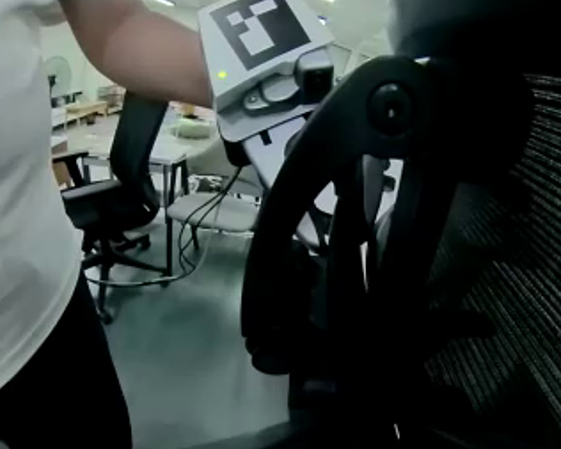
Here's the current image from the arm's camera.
> How much is the distance from the surface at 148,433 to the surface at 233,153? Round it.
115 centimetres
> Which is the far one, the surface at 233,153 or the surface at 189,217?
the surface at 189,217
> Given the surface at 142,336 and the surface at 155,423, return the one farther from the camera.
the surface at 142,336
> what's the gap in depth from the surface at 148,433 to the surface at 144,180
Round it.
46 centimetres
> i need the depth for the surface at 231,405
Round it.
99 centimetres
